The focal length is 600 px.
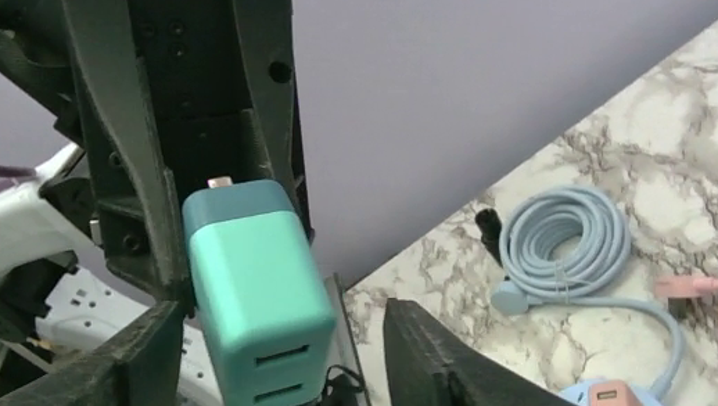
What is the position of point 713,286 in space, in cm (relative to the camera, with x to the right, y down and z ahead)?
(26.0, 6.2, 46.0)

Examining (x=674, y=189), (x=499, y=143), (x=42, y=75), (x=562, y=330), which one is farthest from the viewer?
(x=499, y=143)

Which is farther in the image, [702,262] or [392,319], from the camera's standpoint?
[702,262]

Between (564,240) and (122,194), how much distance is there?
516mm

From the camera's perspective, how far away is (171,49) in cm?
20.9

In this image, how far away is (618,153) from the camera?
67.4 cm

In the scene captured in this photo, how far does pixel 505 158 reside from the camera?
0.81 metres

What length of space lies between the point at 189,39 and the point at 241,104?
30 mm

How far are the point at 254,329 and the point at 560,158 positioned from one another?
667mm

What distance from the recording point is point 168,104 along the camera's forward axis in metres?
0.21

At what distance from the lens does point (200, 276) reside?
0.426 feet

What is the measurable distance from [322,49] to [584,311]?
399mm

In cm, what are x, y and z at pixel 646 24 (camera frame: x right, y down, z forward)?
(34.6, -21.6, 76.5)

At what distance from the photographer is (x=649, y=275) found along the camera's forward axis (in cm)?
54.1

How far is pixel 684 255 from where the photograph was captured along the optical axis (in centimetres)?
53.4

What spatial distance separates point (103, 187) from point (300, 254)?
0.10 meters

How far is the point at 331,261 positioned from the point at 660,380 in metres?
0.47

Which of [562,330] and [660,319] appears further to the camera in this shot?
[562,330]

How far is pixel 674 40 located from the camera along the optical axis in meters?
0.78

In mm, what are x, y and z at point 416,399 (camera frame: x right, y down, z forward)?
(10, 36, 108)

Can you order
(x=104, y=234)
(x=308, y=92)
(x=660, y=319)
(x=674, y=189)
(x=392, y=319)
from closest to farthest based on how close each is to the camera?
(x=392, y=319) → (x=104, y=234) → (x=660, y=319) → (x=674, y=189) → (x=308, y=92)

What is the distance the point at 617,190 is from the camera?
0.64 metres

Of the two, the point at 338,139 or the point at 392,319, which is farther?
the point at 338,139
